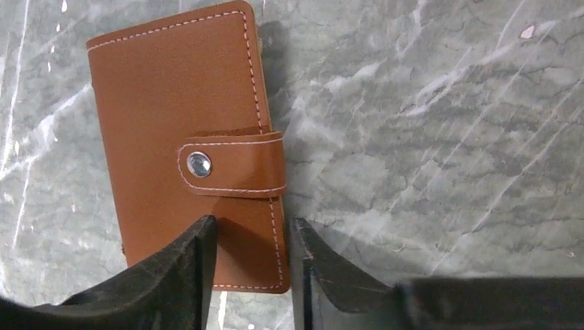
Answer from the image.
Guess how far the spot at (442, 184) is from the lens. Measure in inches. 5.2 in
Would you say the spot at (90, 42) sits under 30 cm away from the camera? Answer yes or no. yes
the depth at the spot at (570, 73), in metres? 0.116 m
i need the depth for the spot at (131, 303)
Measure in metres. 0.068 m
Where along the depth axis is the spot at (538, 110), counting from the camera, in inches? 4.7 in
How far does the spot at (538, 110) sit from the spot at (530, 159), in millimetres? 14 mm
